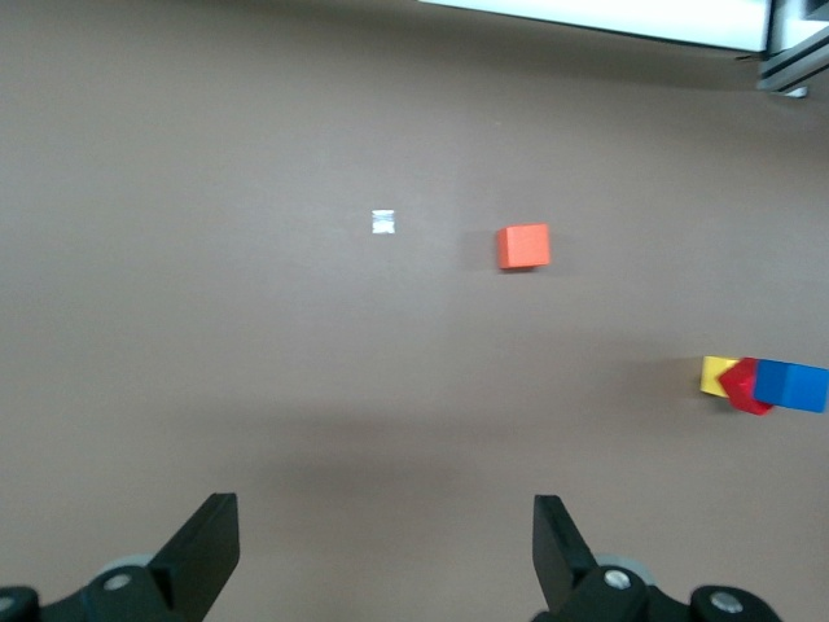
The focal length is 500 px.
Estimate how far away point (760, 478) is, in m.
0.700
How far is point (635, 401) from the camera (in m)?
0.677
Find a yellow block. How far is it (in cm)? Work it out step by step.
Position in the image: (715, 366)
Opposite edges: (715, 394), (720, 358)
Span in pixels = sqrt((720 - 715)^2 + (394 - 358)^2) = 36 px
True span: about 4.9 cm
Depth = focal length * true span / span in pixels = 500 * 4.9 / 36 = 68.1 cm
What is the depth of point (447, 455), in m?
0.655
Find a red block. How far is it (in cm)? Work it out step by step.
Position in the image: (738, 381)
Opposite edges: (735, 364), (760, 415)
Span in pixels = sqrt((760 - 735)^2 + (415 - 364)^2) = 57 px
True span: about 6.6 cm
Depth = focal length * true span / span in pixels = 500 * 6.6 / 57 = 57.9 cm
